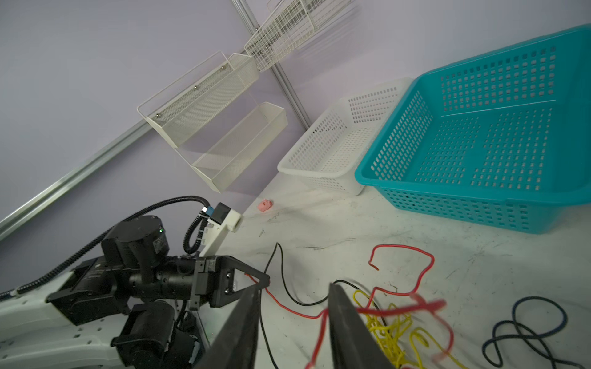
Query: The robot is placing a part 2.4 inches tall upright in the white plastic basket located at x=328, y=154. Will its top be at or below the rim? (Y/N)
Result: Y
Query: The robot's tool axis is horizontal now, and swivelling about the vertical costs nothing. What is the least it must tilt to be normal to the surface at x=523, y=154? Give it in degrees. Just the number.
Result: 86
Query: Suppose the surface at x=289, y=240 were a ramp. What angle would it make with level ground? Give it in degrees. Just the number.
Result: 0
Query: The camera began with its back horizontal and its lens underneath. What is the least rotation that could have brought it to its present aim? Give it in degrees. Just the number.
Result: 61
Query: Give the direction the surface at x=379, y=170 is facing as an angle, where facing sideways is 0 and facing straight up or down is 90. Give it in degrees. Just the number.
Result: 13
